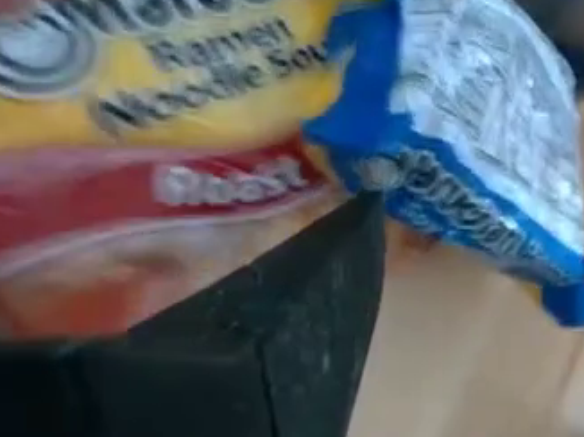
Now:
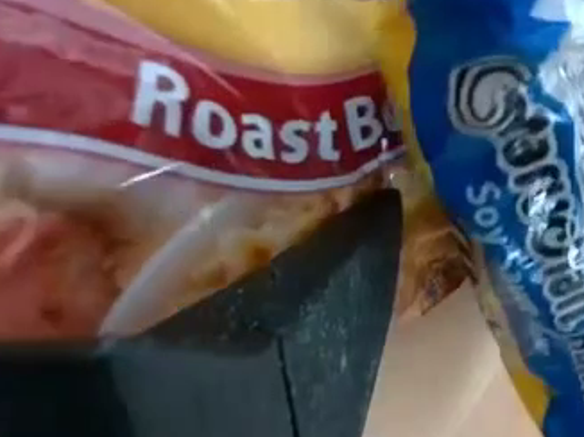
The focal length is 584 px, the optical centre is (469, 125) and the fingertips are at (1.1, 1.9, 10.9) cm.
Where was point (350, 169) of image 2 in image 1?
[316, 187]
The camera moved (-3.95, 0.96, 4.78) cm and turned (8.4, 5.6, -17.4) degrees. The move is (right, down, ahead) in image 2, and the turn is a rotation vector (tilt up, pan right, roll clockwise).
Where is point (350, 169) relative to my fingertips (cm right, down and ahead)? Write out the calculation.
Match in image 1: (316, 187)
Lens distortion: small
Without the rotation = (316, 187) rotated by (-8.4, -5.6, 17.4) degrees = (224, 217)
Disparity in x = 224 − 350 = -126 px
Pixels from centre = 224 − 469 = -245 px
Depth = (focal length × move right − pixels from centre × move ahead) ÷ disparity = (584 × (-3.95) − (-245) × 4.78) ÷ (-126) = (-2306.8 − (-1171.1)) ÷ (-126) = -1135.7 ÷ (-126) = 9.0 cm
Right of the camera = (x − centre x) × depth ÷ focal length = (350 − 469) × 9.0 ÷ 584 = -1.8 cm
Down from the camera = (y − centre y) × depth ÷ focal length = (169 − 125) × 9.0 ÷ 584 = 0.7 cm
From the fingertips = (right, down, depth) − fingertips = (-1.8, 0.7, 9.0) − (1.1, 1.9, 10.9) = (-2.9, -1.2, -1.9) cm
Between the fingers? maybe
